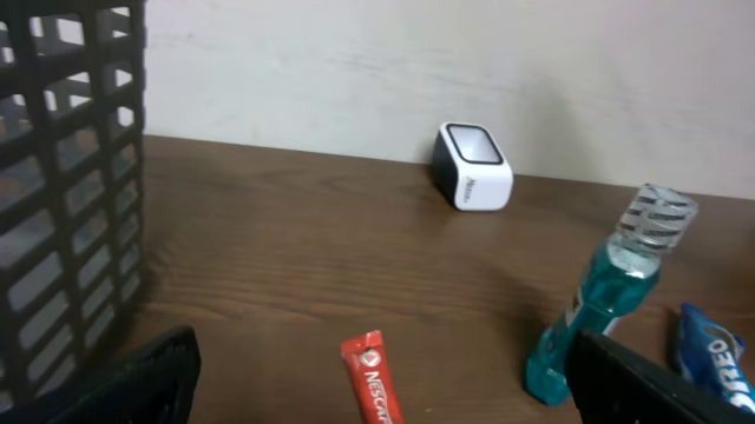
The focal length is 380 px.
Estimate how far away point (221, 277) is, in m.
0.344
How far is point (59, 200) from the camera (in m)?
0.161
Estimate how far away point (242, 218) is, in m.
0.426
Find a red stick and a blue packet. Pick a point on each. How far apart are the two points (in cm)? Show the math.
Red stick: at (362, 349), depth ≈ 29.4 cm
Blue packet: at (709, 348), depth ≈ 31.5 cm
Difference in the image plane ≈ 28.7 cm
Depth difference = 31.5 − 29.4 = 2.1 cm
Straight-line distance = √(difference in the image plane² + depth difference²) = √(28.7² + 2.1²) = 28.8 cm
